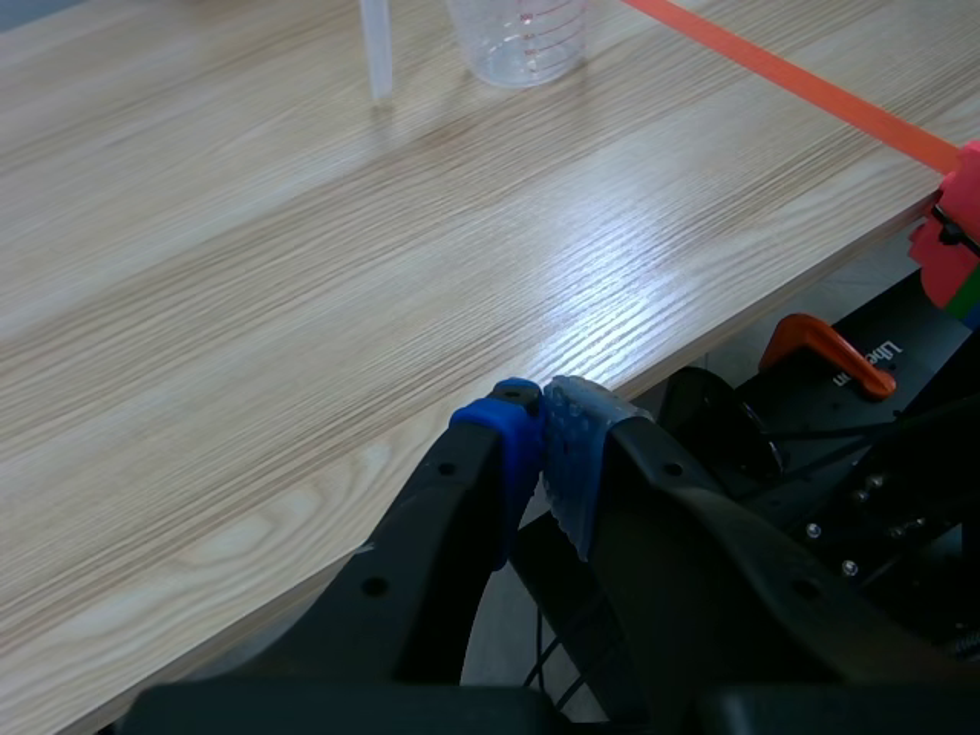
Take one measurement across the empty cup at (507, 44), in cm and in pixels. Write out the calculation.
True size ≈ 7.2 cm
Edge pixels: (460, 44), (584, 44)
Size in pixels = 584 - 460 = 124 px
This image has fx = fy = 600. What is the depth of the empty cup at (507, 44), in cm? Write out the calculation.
Depth = focal length * true size / size in pixels = 600 * 7.2 / 124 = 34.8 cm
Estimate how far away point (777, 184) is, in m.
0.29
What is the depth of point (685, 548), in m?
0.08
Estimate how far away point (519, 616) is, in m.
0.88
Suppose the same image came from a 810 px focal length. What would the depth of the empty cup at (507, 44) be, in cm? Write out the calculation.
Depth = focal length * true size / size in pixels = 810 * 7.2 / 124 = 47.0 cm
